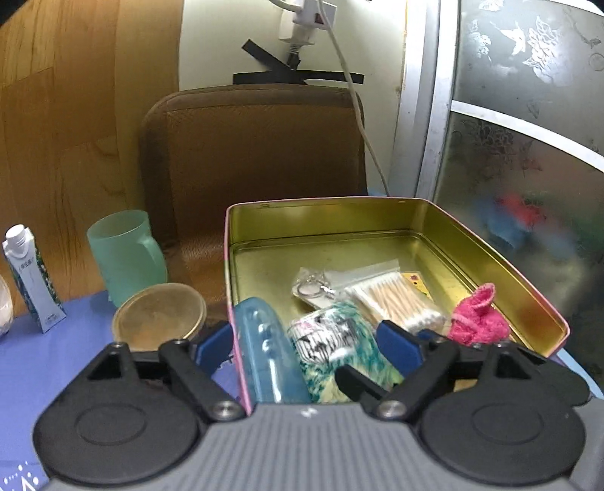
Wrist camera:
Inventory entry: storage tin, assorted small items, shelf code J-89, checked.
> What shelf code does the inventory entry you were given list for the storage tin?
The shelf code is J-89.
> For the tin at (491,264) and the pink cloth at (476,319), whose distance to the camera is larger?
the tin
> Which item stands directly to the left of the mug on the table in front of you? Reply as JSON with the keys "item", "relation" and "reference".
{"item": "small carton with a white cap", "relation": "left of", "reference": "mug"}
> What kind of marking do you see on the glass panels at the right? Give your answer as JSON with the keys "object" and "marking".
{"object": "glass panels", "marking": "pale decorative designs on the upper panel"}
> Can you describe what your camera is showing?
My black and grey gripper is in front of an open gold-lined tin of small items, on a table with a green mug, a bowl and a small carton, and there is a brown chair behind.
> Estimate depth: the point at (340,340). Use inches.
about 7.8 inches
